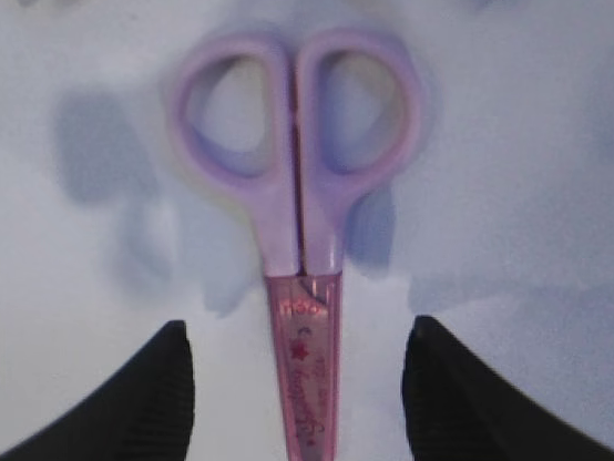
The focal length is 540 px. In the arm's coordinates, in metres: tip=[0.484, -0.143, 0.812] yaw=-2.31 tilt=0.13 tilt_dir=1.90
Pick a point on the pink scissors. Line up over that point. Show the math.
Pink scissors: at (299, 201)
Where the gripper would land: (297, 298)
Gap right in the picture: about 0.000 m
Gap up in the picture: about 0.023 m
Picture right, in the arm's axes = (cos(yaw), sin(yaw)) = (cos(-2.31), sin(-2.31)) = (-0.674, -0.739)
Picture up, in the arm's axes = (-sin(yaw), cos(yaw)) = (0.739, -0.674)
Move = gap right * picture right + gap up * picture up = 0.000 * (-0.674, -0.739) + 0.023 * (0.739, -0.674) = (0.017, -0.016) m
Goal = tip + move = (0.484, -0.143) + (0.017, -0.016) = (0.501, -0.159) m
Length of the move = sqrt(0.017^2 + (-0.016)^2) = 0.023 m
Lined up before moving (within 0.02 m)? 0.023 >= 0.02, so no
